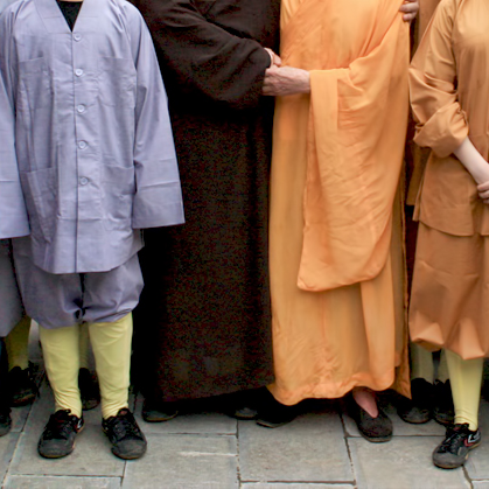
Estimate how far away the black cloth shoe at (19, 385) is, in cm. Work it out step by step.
Opposite edges: (18, 366), (18, 407)
Physical span across the view ~ 13.3 cm
Apparent span = 407 - 366 = 41 px
Focal length ~ 1150 px
Distance = focal length * physical span / apparent span = 1150 * 13.3 / 41 = 373.0 cm
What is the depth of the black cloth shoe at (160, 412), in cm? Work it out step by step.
Opposite edges: (141, 410), (177, 415)
Physical span across the view ~ 11.5 cm
Apparent span = sqrt((177 - 141)**2 + (415 - 410)**2) = 36 px
Distance = focal length * physical span / apparent span = 1150 * 11.5 / 36 = 367.4 cm
